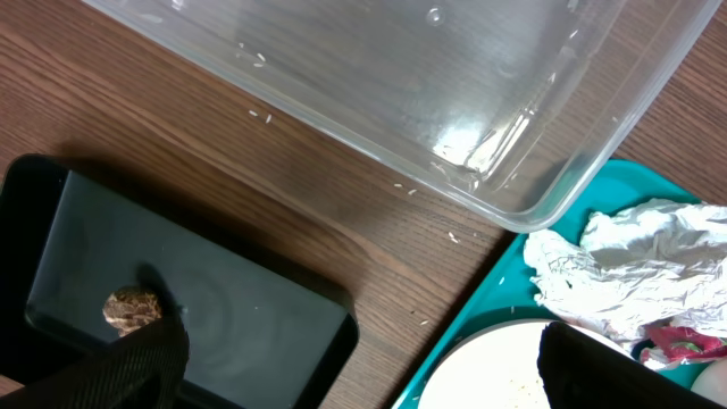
Question: Tell me the gap between the fingertips and the teal tray at pixel column 627, row 183. Answer in inches. Reply in plain English.
Answer: approx 10.3 in

